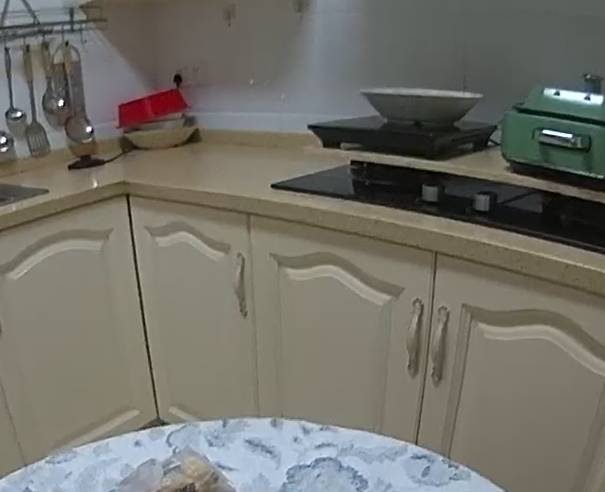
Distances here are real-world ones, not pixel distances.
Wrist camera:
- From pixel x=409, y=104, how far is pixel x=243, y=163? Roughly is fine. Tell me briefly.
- Pixel x=409, y=104 and pixel x=243, y=163 sit about 53 centimeters from each other.
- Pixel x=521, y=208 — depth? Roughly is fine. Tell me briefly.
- Pixel x=521, y=208 has a depth from the camera of 97 centimeters.
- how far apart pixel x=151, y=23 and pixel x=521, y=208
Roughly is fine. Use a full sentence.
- The actual distance between pixel x=151, y=23 and pixel x=521, y=208 is close to 152 centimeters.
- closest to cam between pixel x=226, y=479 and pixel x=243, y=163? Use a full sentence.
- Weighing pixel x=226, y=479 against pixel x=243, y=163 for camera distance, the nearer is pixel x=226, y=479.
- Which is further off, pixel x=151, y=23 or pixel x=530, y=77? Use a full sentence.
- Of the pair pixel x=151, y=23 and pixel x=530, y=77, the one farther out is pixel x=151, y=23.
